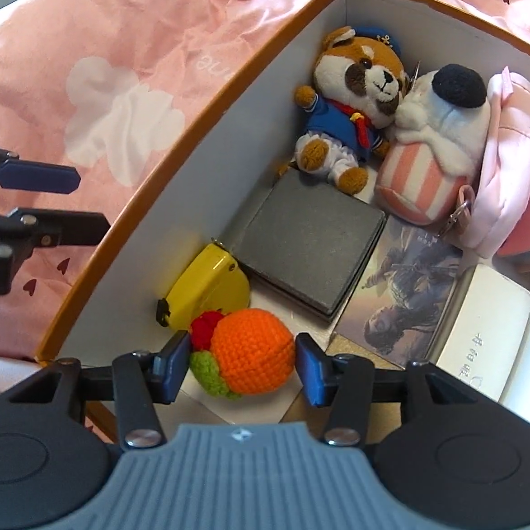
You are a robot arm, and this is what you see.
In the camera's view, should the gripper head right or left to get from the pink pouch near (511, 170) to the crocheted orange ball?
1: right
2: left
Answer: 2
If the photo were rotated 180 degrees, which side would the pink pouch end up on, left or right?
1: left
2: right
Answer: 1
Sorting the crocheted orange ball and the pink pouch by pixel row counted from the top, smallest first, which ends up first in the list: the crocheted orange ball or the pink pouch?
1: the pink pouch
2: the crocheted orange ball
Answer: 1
